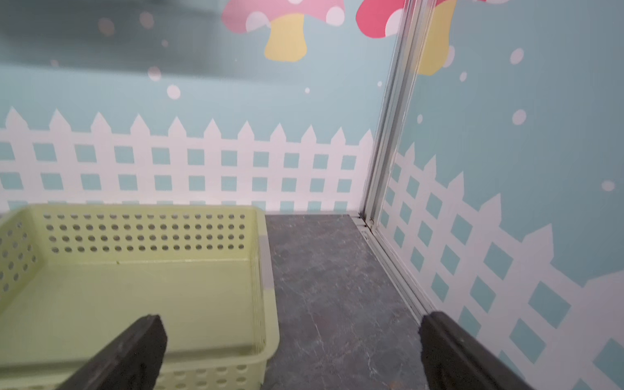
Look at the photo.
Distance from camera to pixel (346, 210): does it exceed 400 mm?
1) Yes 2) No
1) Yes
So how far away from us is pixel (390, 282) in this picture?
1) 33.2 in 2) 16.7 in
2) 16.7 in
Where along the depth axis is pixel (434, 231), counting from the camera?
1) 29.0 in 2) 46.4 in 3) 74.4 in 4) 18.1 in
4) 18.1 in
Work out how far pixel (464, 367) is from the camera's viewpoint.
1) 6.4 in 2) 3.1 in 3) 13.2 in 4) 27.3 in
2) 3.1 in
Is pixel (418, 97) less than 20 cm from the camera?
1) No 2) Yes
1) No
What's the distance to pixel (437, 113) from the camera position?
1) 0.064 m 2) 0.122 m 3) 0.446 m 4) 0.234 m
3) 0.446 m
